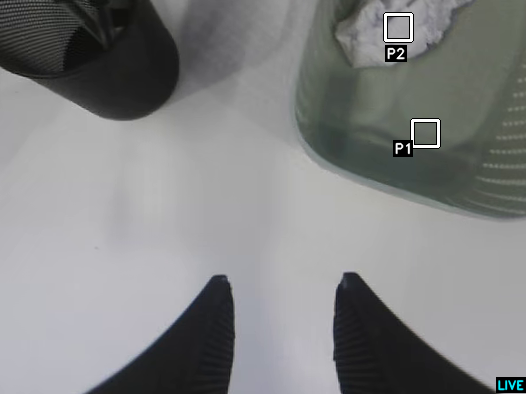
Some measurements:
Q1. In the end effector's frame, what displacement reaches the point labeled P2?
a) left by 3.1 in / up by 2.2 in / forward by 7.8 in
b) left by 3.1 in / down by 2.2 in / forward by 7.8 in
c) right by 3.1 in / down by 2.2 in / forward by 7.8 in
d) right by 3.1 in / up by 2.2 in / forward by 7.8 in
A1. d)

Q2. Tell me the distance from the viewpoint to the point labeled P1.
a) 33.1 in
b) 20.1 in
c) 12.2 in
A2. c)

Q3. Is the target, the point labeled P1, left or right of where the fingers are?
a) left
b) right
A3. b)

